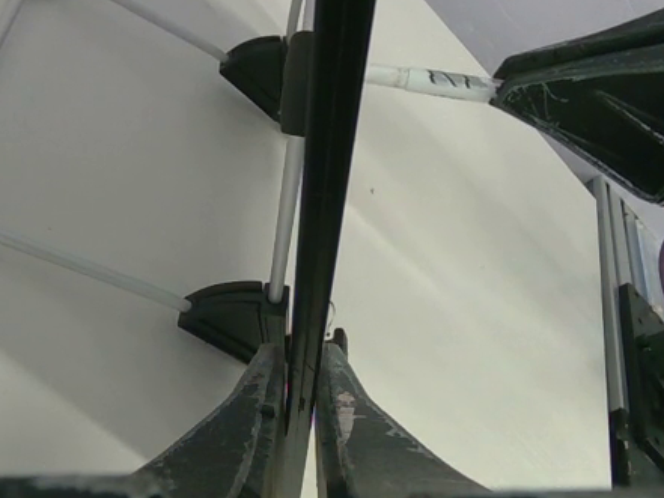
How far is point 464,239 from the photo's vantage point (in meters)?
0.454

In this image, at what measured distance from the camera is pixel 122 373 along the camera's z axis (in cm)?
22.0

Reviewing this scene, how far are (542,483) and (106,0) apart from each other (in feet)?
1.138

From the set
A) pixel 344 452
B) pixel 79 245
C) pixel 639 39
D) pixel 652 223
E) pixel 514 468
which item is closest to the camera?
pixel 344 452

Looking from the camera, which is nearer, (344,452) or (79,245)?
(344,452)

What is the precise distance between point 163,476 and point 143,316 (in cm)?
17.0

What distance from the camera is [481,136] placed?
0.583m

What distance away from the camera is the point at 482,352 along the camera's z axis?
0.395 metres

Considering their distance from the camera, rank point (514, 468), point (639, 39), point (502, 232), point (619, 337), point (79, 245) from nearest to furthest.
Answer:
point (79, 245)
point (639, 39)
point (514, 468)
point (502, 232)
point (619, 337)

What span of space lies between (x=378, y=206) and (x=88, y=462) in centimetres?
24.6

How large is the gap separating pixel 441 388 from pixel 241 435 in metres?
0.272

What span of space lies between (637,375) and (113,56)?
443mm

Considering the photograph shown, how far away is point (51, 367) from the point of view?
0.668ft

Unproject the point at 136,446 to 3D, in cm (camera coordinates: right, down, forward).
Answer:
(-6.5, 6.5, 20.9)

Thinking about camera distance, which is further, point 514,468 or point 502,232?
point 502,232

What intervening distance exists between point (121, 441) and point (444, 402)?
188 millimetres

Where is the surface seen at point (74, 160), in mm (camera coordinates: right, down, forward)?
(-102, -35, 254)

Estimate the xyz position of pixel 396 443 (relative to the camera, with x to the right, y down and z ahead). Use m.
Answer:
(0.009, 0.026, 0.088)

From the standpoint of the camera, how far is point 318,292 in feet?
0.335

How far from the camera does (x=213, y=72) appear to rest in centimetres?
35.0

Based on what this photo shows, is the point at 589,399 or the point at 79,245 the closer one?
the point at 79,245

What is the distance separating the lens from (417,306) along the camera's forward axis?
37.2 centimetres

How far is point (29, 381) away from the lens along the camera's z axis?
0.644 ft
